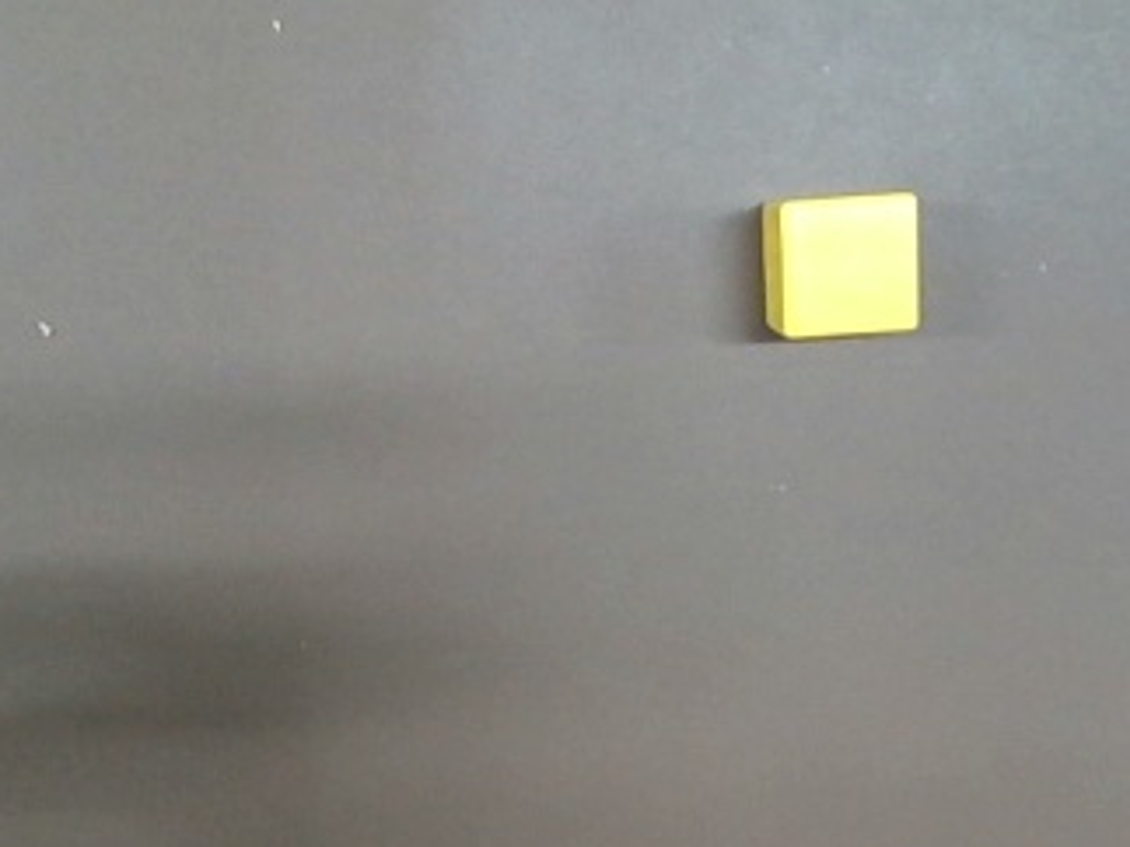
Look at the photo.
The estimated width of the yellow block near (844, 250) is 5.4 centimeters.
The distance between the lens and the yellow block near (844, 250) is 48.7 centimeters.
